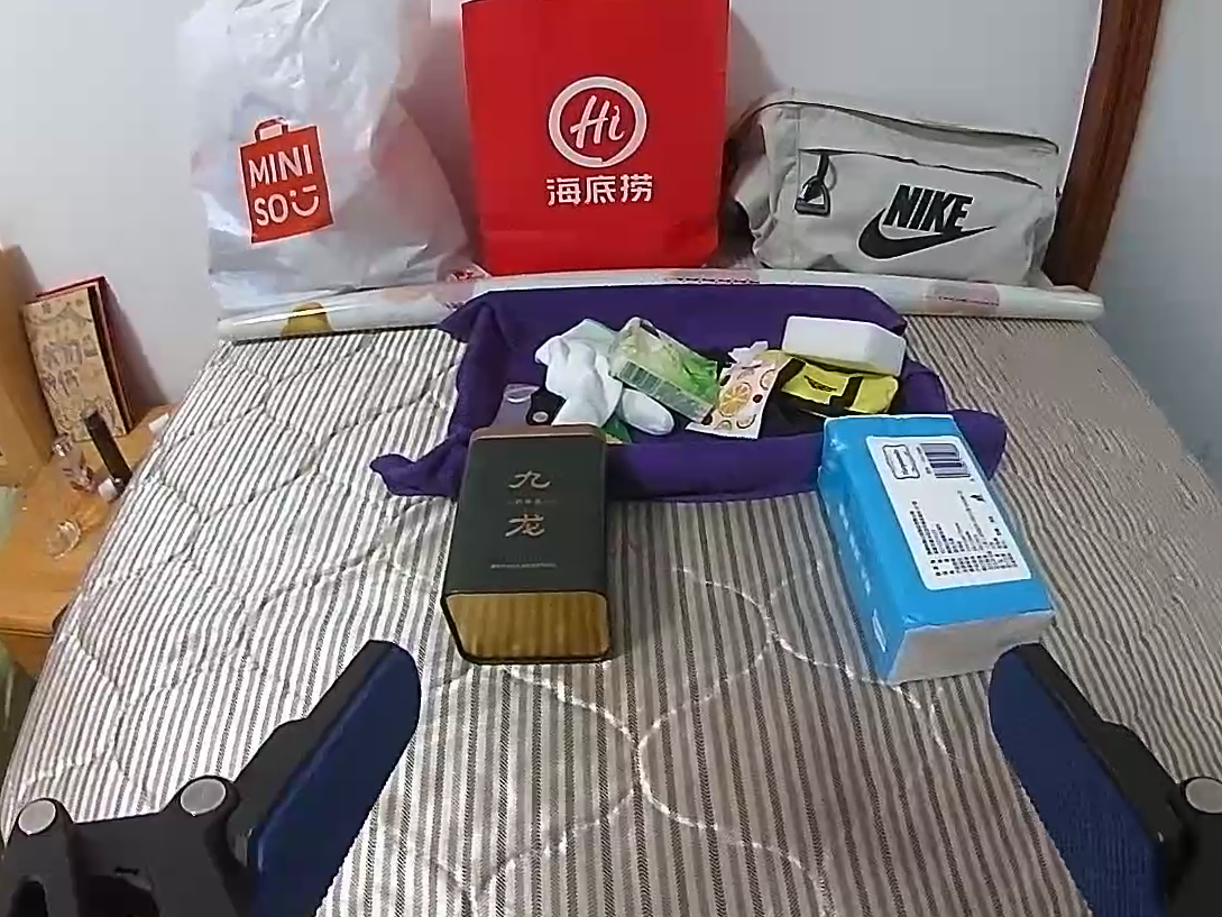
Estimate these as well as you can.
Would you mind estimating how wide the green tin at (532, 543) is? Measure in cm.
The span of the green tin at (532, 543) from edge to edge is 8.0 cm.
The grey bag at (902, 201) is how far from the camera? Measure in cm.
Along the camera's viewing axis, the grey bag at (902, 201) is 60.8 cm out.
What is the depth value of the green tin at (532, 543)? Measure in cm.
The estimated depth of the green tin at (532, 543) from the camera is 32.3 cm.
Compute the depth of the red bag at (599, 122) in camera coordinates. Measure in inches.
The distance between the lens and the red bag at (599, 122) is 21.7 in.
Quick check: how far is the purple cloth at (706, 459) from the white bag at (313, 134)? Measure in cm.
The direct distance between the purple cloth at (706, 459) and the white bag at (313, 134) works out to 41.5 cm.
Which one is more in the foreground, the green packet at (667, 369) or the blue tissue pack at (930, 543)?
Of the green packet at (667, 369) and the blue tissue pack at (930, 543), nearest the camera position is the blue tissue pack.
